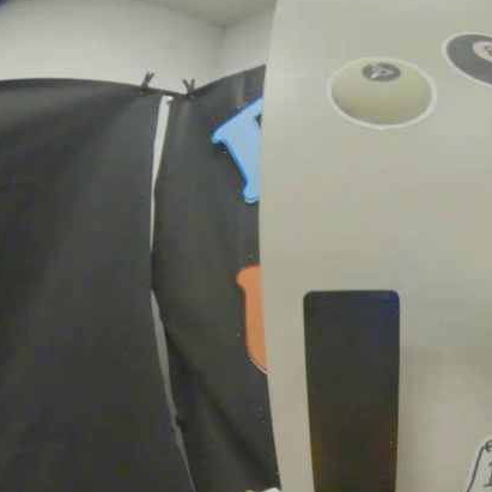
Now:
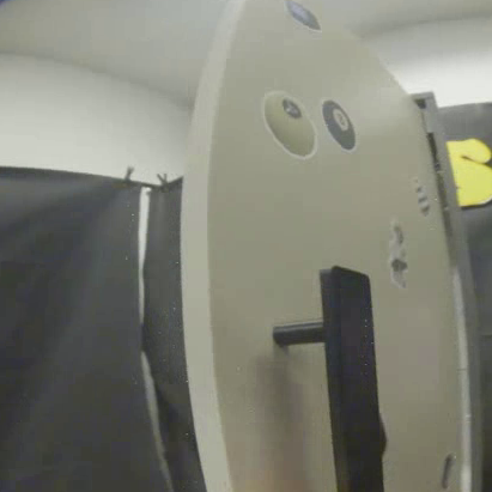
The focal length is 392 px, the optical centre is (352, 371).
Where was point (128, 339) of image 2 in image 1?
[135, 279]
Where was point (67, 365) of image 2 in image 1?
[61, 309]
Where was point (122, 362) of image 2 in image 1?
[124, 300]
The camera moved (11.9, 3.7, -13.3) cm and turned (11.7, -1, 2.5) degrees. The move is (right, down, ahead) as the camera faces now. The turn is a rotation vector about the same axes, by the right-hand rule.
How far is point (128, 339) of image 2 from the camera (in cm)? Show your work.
Same point in image 1: (135, 279)
Lens distortion: too large to triangulate
Depth by eye ≈ 119.9 cm
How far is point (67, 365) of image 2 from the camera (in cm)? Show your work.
Same point in image 1: (61, 309)
Lens distortion: too large to triangulate
Depth by eye ≈ 100.4 cm
